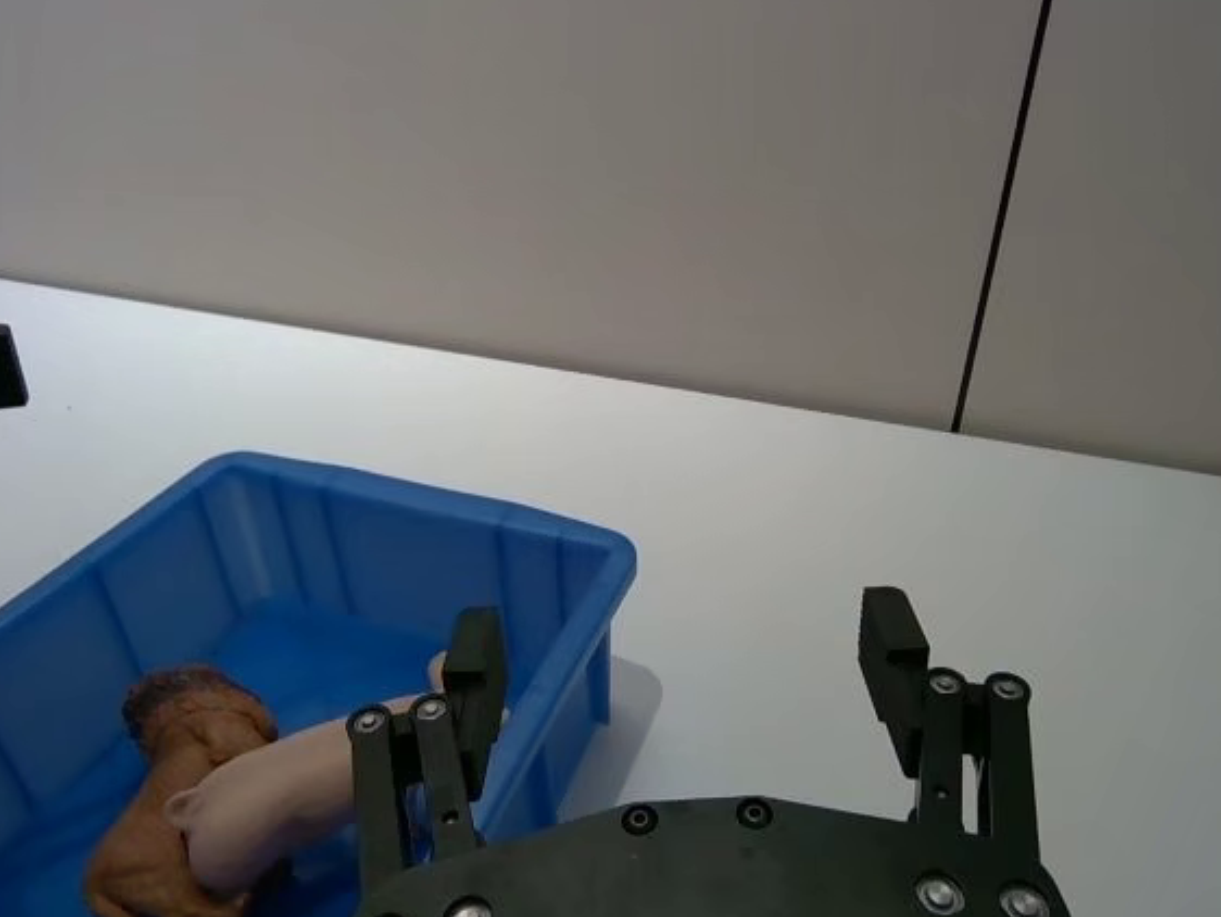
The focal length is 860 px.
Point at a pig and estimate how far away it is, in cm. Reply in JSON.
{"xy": [290, 776], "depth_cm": 23.6}
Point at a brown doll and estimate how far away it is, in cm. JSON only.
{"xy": [170, 722], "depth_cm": 26.8}
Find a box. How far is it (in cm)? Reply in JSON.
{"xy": [400, 513], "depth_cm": 31.6}
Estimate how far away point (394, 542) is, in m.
0.324
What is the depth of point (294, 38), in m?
0.502
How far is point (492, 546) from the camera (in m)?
0.309
